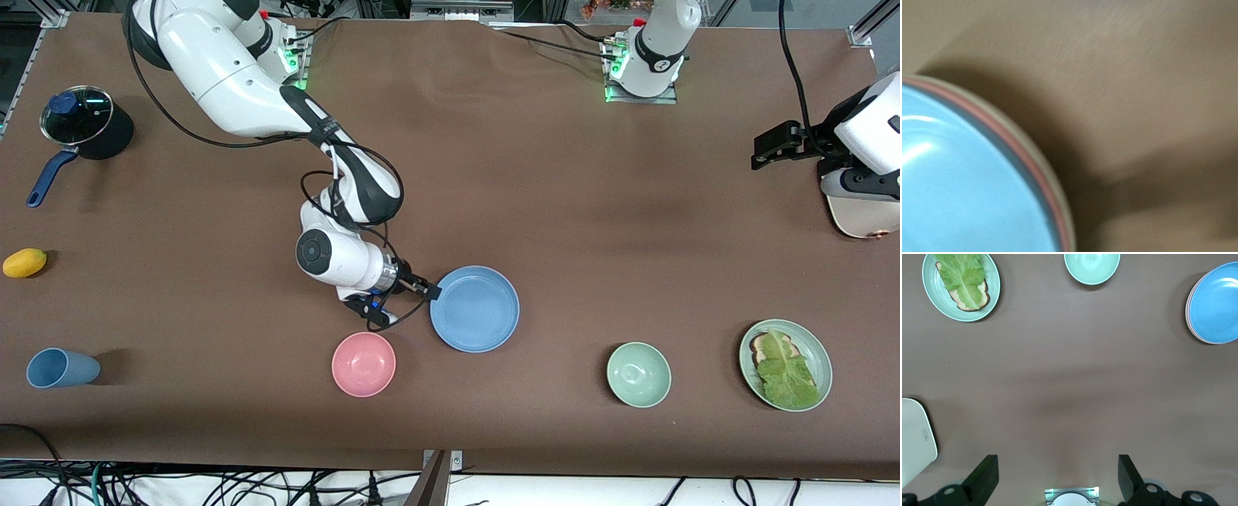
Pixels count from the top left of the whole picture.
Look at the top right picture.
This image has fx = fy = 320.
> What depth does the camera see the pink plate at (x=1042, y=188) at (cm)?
I'd say 17.0 centimetres.
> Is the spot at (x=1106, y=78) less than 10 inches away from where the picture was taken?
Yes.
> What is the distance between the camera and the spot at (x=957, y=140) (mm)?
Looks like 206 millimetres.
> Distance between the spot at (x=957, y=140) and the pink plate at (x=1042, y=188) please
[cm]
The distance is about 6.9 centimetres.
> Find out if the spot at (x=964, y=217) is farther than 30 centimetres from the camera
No.
